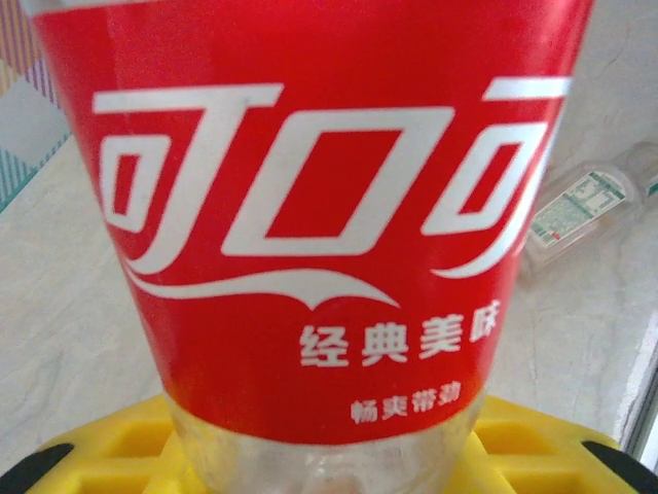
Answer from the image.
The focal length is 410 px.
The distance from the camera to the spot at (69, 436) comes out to 0.07 m.
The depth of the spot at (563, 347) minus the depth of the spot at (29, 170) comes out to -0.26 m.
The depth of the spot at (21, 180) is 0.57 m.
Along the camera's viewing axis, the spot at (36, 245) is 0.49 m out.
